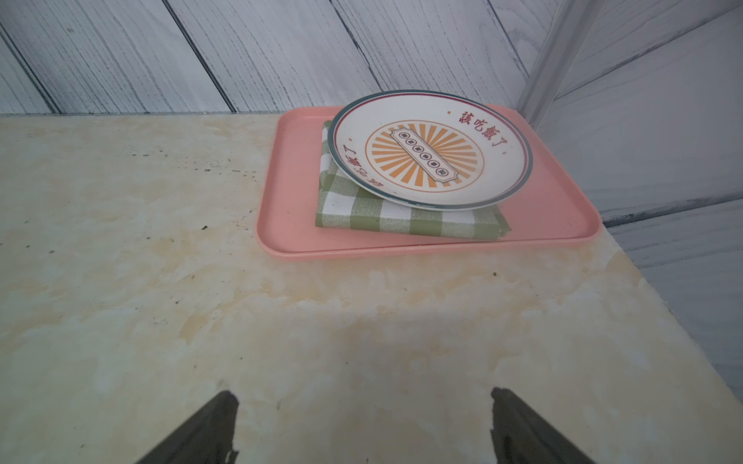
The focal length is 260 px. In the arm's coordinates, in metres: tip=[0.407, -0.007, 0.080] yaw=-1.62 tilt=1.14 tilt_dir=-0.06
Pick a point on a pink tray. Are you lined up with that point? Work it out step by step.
Pink tray: at (550, 215)
Spot straight below the gripper: (364, 422)
Gap right in the picture: about 0.174 m
Gap up in the picture: about 0.156 m
Picture right, in the arm's axes = (cos(yaw), sin(yaw)) = (cos(-1.62), sin(-1.62)) = (-0.049, -0.999)
Picture up, in the arm's axes = (-sin(yaw), cos(yaw)) = (0.999, -0.049)
Move = gap right * picture right + gap up * picture up = 0.174 * (-0.049, -0.999) + 0.156 * (0.999, -0.049) = (0.147, -0.181) m
Target = tip + move = (0.407, -0.007) + (0.147, -0.181) = (0.554, -0.188) m
Distance to move = sqrt(0.147^2 + (-0.181)^2) = 0.233 m
Lined up (within 0.02 m)? 0.233 >= 0.02, so no
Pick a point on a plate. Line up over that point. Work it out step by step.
Plate: at (434, 152)
Spot straight below the gripper: (364, 422)
Gap right in the picture: about 0.066 m
Gap up in the picture: about 0.208 m
Picture right, in the arm's axes = (cos(yaw), sin(yaw)) = (cos(-1.62), sin(-1.62)) = (-0.049, -0.999)
Picture up, in the arm's axes = (-sin(yaw), cos(yaw)) = (0.999, -0.049)
Move = gap right * picture right + gap up * picture up = 0.066 * (-0.049, -0.999) + 0.208 * (0.999, -0.049) = (0.205, -0.076) m
Target = tip + move = (0.407, -0.007) + (0.205, -0.076) = (0.612, -0.083) m
Distance to move = sqrt(0.205^2 + (-0.076)^2) = 0.219 m
Lined up to begin with (within 0.02 m)? 0.219 >= 0.02, so no
